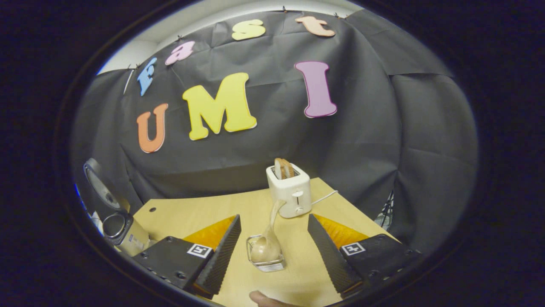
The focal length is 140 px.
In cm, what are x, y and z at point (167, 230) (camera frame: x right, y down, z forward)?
(-43.6, 31.1, 41.2)

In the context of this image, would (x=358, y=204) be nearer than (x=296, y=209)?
No

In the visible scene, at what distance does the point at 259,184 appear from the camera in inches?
27.26

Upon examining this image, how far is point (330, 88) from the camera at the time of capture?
0.481 metres

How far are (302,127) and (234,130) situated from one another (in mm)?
293

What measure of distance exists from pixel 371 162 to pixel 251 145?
59.7 cm

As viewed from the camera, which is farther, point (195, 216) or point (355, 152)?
point (355, 152)

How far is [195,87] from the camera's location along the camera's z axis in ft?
1.738

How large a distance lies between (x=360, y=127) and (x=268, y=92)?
0.454m

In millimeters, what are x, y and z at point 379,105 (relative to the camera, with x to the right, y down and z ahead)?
(535, -333, 464)

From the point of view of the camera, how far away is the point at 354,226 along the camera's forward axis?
331 mm

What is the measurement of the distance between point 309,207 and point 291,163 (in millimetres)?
265

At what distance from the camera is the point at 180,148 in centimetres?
63.0

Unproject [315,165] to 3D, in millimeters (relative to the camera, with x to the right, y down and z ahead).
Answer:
(226, -7, 665)

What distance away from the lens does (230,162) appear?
635mm

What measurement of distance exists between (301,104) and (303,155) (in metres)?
0.260

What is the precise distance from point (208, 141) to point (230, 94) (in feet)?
0.894

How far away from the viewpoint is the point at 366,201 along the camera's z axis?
0.627 meters

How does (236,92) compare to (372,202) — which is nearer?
(236,92)

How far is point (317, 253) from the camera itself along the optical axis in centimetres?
27.8

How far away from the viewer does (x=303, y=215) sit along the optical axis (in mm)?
459
